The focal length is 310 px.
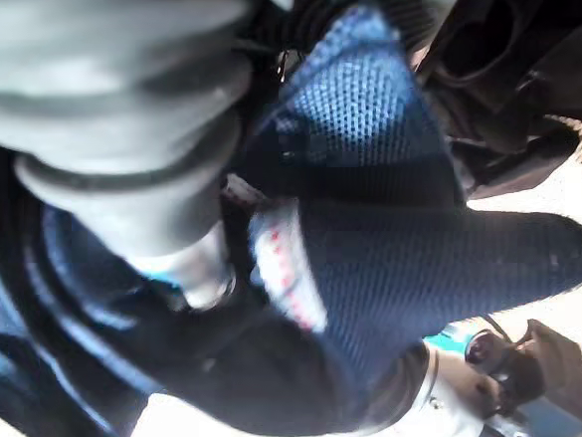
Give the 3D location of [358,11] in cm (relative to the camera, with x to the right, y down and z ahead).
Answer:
(1.4, -4.3, 6.8)

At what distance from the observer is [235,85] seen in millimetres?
61

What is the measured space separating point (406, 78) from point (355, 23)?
0.053 feet

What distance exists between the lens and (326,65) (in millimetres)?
71

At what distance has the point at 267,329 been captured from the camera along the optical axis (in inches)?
4.09

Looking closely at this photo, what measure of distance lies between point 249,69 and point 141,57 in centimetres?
2.2

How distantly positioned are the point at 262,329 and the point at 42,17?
9.3 cm

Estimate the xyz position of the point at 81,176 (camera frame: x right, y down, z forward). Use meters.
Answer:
(-0.042, -0.008, 0.063)

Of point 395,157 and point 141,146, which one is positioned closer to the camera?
point 141,146

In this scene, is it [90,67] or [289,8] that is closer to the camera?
[90,67]

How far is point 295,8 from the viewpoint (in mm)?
68

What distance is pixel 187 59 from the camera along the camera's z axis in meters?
0.054

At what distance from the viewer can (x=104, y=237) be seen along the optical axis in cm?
7.6

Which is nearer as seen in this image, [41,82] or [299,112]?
[41,82]

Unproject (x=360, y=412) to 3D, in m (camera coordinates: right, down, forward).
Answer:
(0.025, 0.069, 0.110)

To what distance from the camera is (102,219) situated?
0.226ft

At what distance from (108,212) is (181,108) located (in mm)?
29

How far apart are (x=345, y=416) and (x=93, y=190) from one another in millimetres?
106

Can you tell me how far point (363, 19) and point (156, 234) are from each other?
0.066 m

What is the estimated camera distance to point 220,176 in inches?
2.86

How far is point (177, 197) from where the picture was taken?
0.222 ft
